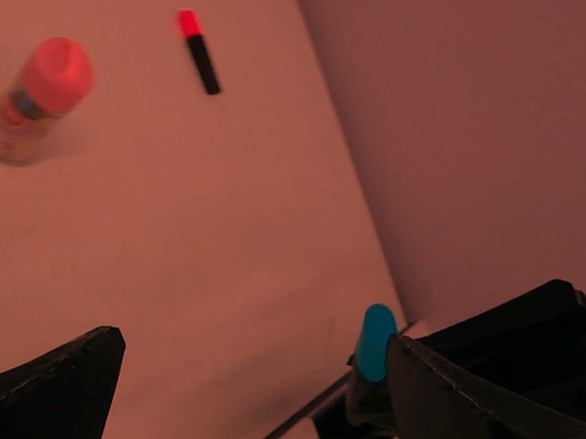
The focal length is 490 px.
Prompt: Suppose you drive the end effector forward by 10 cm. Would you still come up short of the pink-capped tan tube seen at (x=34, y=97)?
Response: yes

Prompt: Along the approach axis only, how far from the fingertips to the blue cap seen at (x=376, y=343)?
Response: about 4.9 cm

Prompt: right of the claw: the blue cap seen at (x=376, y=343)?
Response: yes

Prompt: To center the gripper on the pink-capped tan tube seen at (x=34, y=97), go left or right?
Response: left

